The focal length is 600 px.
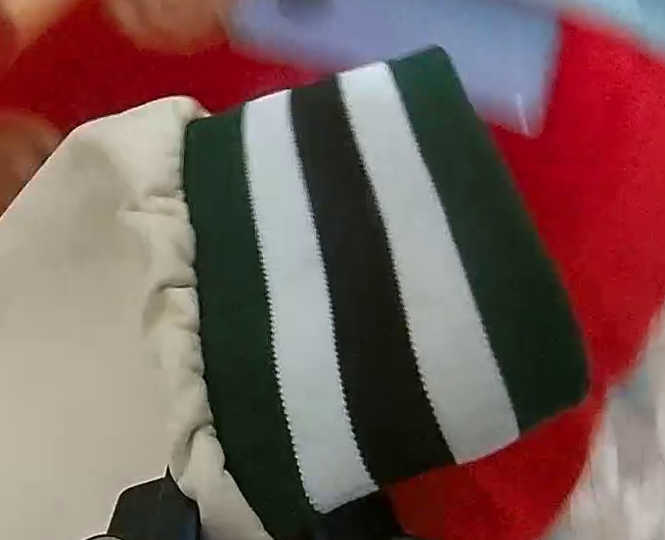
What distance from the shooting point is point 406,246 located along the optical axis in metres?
0.09

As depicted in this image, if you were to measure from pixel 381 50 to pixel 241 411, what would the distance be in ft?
0.73

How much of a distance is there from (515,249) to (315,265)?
30 millimetres

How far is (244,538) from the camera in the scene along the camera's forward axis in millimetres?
89

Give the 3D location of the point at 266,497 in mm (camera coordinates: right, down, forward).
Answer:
(-9, 35, 87)

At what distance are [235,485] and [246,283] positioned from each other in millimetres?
32

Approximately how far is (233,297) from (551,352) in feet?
0.16

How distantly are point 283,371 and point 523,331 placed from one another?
3.5 cm

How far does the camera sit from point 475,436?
0.08 m

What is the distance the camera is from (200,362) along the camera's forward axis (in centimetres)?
9.4

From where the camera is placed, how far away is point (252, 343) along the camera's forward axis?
3.57 inches

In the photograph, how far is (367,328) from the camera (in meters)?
0.09

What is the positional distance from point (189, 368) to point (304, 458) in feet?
0.08

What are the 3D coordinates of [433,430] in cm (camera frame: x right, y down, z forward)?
(1.5, 2.3, 8.3)

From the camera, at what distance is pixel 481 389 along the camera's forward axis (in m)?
0.08

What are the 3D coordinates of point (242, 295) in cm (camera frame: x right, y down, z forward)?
(-1.4, 0.4, 9.4)

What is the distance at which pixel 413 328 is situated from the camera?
8.5 cm

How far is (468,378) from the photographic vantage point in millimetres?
82
